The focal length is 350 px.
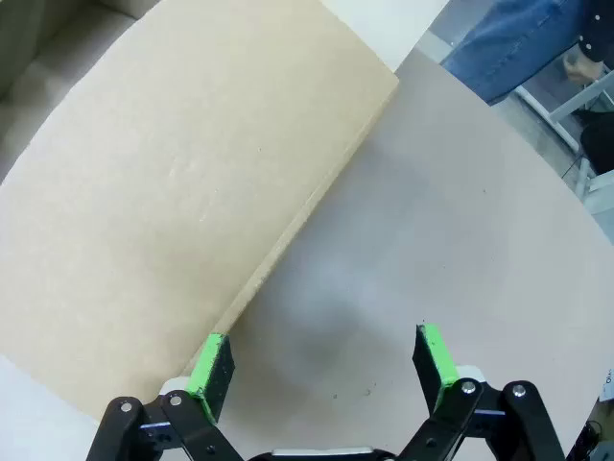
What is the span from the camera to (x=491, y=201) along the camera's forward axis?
29.1 cm

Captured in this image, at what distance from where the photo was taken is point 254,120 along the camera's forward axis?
5.72 inches

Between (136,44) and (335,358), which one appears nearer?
(136,44)

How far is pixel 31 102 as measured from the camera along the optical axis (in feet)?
0.81

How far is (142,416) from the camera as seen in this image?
8.5 centimetres

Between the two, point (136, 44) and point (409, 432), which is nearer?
point (136, 44)

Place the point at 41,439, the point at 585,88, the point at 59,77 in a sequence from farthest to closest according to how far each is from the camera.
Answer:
the point at 585,88 > the point at 59,77 > the point at 41,439

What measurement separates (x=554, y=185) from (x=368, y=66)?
276 millimetres

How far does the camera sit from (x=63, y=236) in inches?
4.58

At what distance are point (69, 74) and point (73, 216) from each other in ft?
0.81

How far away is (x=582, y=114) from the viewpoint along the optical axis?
1.44 metres

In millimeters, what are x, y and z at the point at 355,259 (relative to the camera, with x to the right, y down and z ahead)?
(37, 16, 266)

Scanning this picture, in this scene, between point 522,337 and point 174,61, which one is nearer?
point 174,61

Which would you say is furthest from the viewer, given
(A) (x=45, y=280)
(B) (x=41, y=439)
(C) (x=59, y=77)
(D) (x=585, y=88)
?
(D) (x=585, y=88)

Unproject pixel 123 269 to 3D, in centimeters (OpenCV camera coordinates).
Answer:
(-7.5, 1.2, 12.7)

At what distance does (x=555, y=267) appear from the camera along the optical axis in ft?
0.96

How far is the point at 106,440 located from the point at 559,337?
383mm

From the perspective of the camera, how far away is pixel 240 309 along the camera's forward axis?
0.15 meters

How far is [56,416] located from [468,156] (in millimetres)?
440

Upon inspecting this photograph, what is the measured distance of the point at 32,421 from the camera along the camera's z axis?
0.681 feet

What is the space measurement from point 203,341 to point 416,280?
0.606ft

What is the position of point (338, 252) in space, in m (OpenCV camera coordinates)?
(0.023, 0.010, 0.265)

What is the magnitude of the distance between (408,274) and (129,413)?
230mm
